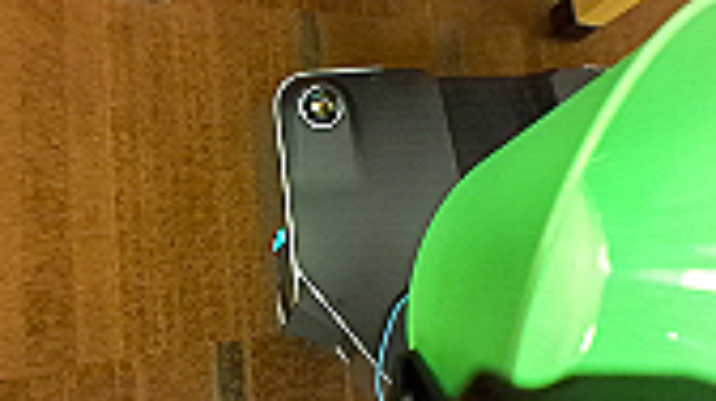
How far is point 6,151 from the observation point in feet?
2.12

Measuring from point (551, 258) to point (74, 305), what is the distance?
0.74m

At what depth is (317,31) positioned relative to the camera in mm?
801

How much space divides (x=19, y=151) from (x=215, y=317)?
433 mm

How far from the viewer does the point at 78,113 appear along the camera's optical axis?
2.222ft

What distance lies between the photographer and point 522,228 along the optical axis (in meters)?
0.10

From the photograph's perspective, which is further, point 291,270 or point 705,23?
point 291,270

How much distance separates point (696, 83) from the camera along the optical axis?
13.5 cm

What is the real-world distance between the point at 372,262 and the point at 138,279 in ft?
1.50

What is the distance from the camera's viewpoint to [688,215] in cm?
16.6

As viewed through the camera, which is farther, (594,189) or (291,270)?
(291,270)

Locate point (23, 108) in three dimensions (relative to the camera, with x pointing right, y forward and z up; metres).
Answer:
(-0.571, 0.659, 0.157)

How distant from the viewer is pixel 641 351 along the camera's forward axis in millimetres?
170

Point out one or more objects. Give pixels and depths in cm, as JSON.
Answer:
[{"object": "green bowl", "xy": [577, 236], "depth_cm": 17.4}]

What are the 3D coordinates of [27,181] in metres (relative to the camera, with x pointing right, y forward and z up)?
(-0.555, 0.648, 0.033)

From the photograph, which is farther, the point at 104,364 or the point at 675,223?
the point at 104,364

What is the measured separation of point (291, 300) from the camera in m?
0.44
